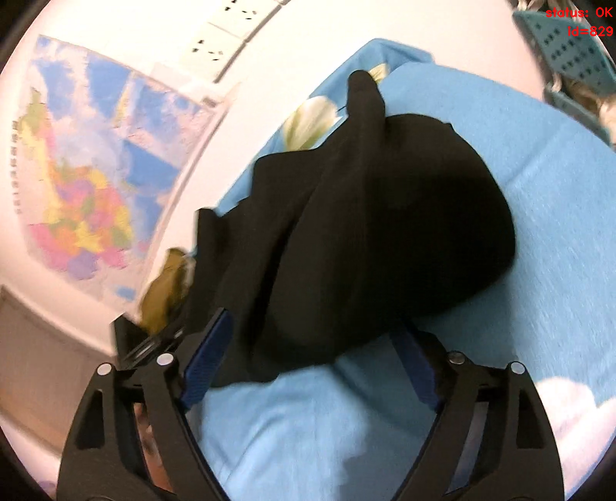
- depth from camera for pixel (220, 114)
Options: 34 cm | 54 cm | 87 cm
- 34 cm
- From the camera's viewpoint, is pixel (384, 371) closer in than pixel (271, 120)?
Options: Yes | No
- Yes
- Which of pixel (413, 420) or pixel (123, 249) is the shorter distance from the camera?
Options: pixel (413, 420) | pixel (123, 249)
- pixel (413, 420)
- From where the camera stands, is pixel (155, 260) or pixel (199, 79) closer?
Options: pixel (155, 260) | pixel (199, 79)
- pixel (199, 79)
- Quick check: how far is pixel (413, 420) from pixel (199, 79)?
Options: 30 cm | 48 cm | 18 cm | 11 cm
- 48 cm
